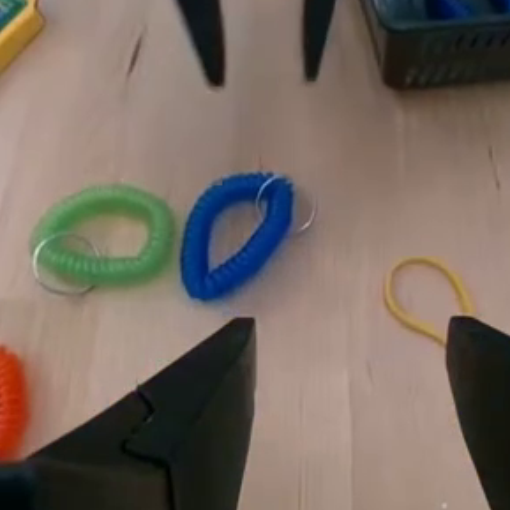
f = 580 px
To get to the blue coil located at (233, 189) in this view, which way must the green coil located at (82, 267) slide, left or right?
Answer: Right.
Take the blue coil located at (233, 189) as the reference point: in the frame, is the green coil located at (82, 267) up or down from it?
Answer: Down.
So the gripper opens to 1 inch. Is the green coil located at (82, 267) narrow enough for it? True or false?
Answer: False.
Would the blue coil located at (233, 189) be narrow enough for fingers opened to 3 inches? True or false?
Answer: True.
